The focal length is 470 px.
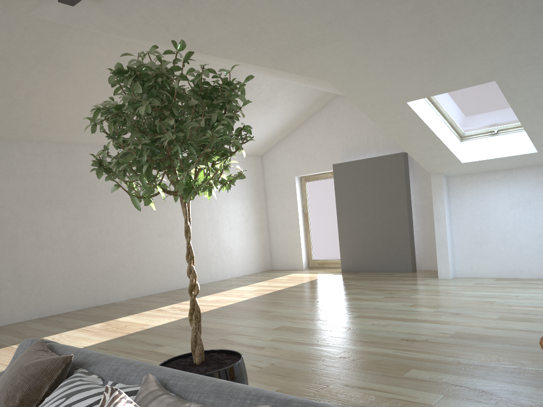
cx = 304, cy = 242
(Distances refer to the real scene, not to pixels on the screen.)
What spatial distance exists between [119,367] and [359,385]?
1.87 metres

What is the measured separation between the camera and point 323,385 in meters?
3.34

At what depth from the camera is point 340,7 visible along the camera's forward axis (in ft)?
14.3

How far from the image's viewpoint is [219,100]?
2124 mm

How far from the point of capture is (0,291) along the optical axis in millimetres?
6951

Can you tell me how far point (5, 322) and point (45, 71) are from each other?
3691 mm

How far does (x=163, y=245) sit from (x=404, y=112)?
539cm

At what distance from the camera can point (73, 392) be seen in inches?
67.0

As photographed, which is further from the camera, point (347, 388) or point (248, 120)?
point (248, 120)

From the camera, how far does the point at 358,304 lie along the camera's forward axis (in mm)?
6191

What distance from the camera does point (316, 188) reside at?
1068 cm

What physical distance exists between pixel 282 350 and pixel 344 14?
10.5 feet

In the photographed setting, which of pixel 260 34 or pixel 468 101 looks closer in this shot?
pixel 260 34

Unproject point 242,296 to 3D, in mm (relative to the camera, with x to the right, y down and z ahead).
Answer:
(-1008, 886, 7720)

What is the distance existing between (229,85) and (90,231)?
676cm

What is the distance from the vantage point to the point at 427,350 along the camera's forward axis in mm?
3958

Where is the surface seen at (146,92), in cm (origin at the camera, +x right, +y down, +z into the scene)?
(-62, -59, 186)

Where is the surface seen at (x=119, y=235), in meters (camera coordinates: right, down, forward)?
(-3.31, -0.13, 8.44)

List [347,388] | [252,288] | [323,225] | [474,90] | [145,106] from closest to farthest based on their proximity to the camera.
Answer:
[145,106], [347,388], [474,90], [252,288], [323,225]

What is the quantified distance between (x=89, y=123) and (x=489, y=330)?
6.60 m

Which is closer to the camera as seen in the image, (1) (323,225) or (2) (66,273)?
(2) (66,273)

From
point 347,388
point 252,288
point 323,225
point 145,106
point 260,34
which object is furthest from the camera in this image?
point 323,225

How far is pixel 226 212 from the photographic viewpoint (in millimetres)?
10416
